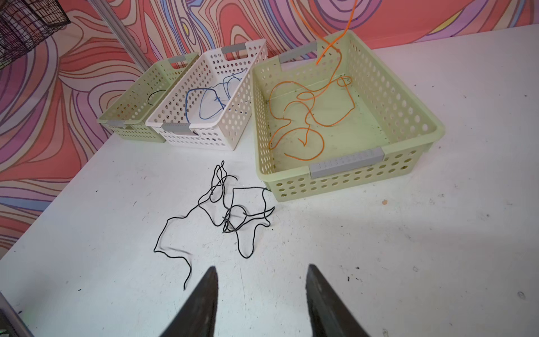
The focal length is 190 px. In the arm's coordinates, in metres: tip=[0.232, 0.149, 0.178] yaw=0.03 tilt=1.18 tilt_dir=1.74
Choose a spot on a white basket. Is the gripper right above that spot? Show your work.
White basket: pixel (175, 126)
Going straight down, the gripper lands at: (302, 308)
Error right in the image: about -0.199 m
Error up in the image: about 0.279 m
Image right, in the arm's axes = (cos(yaw), sin(yaw)) = (cos(0.03), sin(0.03)) = (1.000, 0.030)
Image up, in the arm's axes = (-sin(yaw), cos(yaw)) = (-0.030, 1.000)
Move = error right * image right + error up * image up = -0.199 * (1.000, 0.030) + 0.279 * (-0.030, 1.000) = (-0.207, 0.273) m
Goal = tip + move = (0.232, 0.149) + (-0.207, 0.273) = (0.025, 0.422) m
Length of the move = sqrt((-0.207)^2 + 0.273^2) = 0.343 m
Lined up (within 0.02 m)? 0.343 >= 0.02, so no
